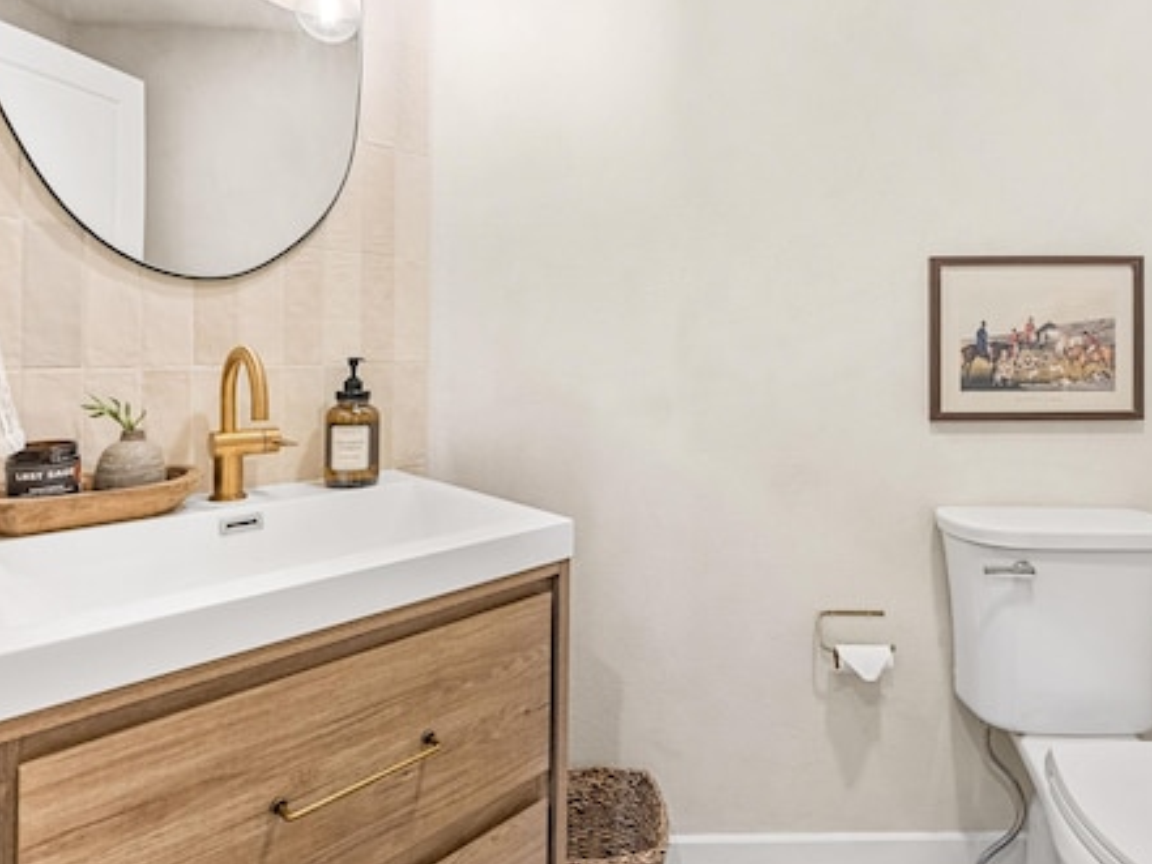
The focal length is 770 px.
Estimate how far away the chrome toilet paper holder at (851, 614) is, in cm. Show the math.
Edges: (815, 644), (896, 644)
Real size ≈ 17.2 cm
Size in the image = 896 - 815 = 81 px
Distance from the camera = focal length · real size / size in the image = 770 · 17.2 / 81 = 163.5 cm
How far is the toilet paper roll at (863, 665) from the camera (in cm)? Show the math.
Edges: (833, 659), (894, 660)
Real size ≈ 12.3 cm
Size in the image = √((894 - 833)² + (660 - 659)²) = 61 px
Distance from the camera = focal length · real size / size in the image = 770 · 12.3 / 61 = 155.3 cm
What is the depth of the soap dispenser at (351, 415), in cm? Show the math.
Edges: (352, 356), (351, 488)
Real size ≈ 23.9 cm
Size in the image = √((352 - 351)² + (488 - 356)²) = 132 px
Distance from the camera = focal length · real size / size in the image = 770 · 23.9 / 132 = 139.4 cm
